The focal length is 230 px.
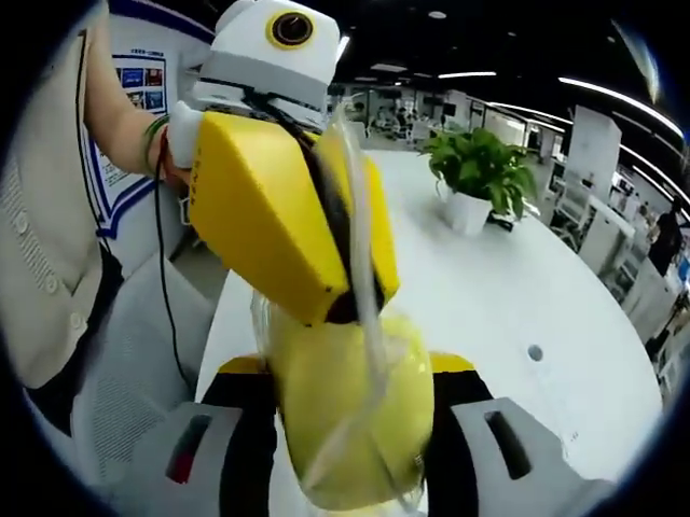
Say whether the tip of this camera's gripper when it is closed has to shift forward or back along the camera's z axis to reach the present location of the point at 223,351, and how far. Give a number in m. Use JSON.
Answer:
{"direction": "forward", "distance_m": 0.196}

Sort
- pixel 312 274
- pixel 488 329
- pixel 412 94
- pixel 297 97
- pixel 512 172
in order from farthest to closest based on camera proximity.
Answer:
pixel 412 94, pixel 512 172, pixel 488 329, pixel 297 97, pixel 312 274

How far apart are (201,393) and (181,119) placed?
1.232ft

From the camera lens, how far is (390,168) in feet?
4.027

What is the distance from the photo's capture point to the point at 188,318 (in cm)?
32.6

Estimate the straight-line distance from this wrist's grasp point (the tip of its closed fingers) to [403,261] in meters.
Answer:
0.427

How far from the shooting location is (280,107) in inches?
3.94

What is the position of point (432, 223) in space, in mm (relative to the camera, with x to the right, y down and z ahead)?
(277, -101, 693)

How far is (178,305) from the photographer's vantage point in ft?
1.026

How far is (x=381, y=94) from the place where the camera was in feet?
15.686

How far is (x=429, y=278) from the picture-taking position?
48.4 centimetres

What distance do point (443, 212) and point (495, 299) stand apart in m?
0.427

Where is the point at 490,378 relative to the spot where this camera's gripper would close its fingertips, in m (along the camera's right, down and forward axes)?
(0.225, 0.149, 0.152)

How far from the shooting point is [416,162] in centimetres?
141.3

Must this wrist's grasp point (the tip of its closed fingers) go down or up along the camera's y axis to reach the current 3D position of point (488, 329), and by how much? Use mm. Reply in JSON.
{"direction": "down", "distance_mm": 88}

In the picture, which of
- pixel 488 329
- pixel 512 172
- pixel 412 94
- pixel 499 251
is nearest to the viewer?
pixel 488 329

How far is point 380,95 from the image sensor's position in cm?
479.8

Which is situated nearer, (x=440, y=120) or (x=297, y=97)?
(x=297, y=97)

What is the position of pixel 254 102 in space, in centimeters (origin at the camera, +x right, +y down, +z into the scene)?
(-4.7, -7.9, 9.2)

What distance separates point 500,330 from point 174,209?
8.192ft

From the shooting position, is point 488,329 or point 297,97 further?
point 488,329

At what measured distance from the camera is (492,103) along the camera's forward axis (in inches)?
147.33

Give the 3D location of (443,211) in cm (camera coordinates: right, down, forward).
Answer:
(35.4, -15.9, 77.1)

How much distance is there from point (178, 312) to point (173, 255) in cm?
210.6

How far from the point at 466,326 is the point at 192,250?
2.418 m

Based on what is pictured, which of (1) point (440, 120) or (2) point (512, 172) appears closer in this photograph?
(2) point (512, 172)

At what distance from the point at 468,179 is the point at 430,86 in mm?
5910
